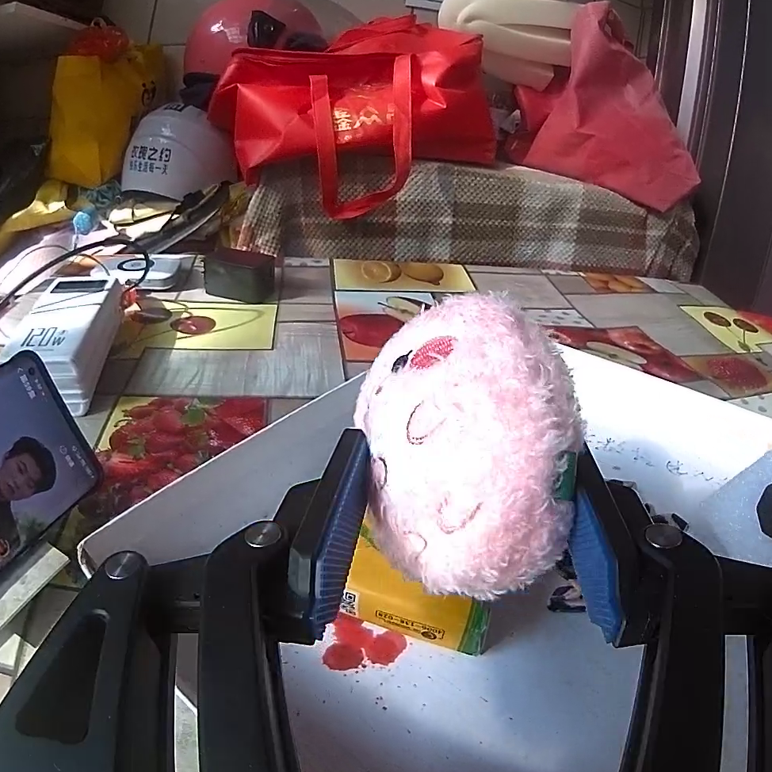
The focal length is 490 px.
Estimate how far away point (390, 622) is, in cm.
15.2
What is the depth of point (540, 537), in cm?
8.5
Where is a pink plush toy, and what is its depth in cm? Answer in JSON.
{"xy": [467, 444], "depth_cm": 9.0}
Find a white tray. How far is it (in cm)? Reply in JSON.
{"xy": [467, 721], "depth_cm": 12.6}
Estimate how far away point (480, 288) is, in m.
0.552
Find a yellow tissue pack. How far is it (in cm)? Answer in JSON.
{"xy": [419, 610], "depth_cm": 14.8}
